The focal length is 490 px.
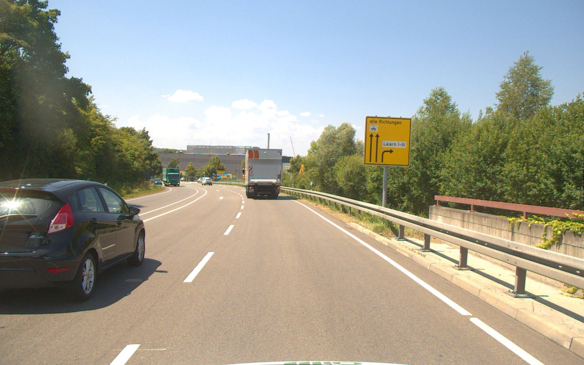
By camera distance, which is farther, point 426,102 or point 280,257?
point 426,102

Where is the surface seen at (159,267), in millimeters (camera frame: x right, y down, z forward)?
(-2382, 1457, 8515)

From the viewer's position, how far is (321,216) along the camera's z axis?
20709 millimetres

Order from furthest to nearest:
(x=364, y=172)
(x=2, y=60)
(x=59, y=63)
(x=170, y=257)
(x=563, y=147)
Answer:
1. (x=364, y=172)
2. (x=59, y=63)
3. (x=2, y=60)
4. (x=563, y=147)
5. (x=170, y=257)

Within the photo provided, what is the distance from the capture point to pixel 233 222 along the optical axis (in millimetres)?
17087

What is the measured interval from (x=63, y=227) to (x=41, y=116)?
23734 millimetres

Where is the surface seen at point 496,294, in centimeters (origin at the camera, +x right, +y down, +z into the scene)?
(253, 139, 622)

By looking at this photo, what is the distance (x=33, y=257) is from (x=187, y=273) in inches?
133

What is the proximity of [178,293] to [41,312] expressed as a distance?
6.35 ft

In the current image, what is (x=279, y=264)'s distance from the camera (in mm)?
8916

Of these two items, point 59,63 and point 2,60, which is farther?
point 59,63

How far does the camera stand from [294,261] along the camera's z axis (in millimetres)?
9208

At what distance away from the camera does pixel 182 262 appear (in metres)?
8.94

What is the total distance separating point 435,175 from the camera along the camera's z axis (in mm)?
33415

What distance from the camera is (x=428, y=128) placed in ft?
113

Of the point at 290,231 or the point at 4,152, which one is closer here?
the point at 290,231

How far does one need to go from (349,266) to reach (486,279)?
2269mm

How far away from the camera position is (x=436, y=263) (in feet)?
27.9

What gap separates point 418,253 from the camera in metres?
9.59

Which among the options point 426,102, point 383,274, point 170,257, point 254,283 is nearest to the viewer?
point 254,283

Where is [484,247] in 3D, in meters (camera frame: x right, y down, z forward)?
(2.97, 1.02, 7.76)

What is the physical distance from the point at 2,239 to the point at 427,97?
36.3 m

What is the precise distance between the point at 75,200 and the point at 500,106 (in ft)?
91.8
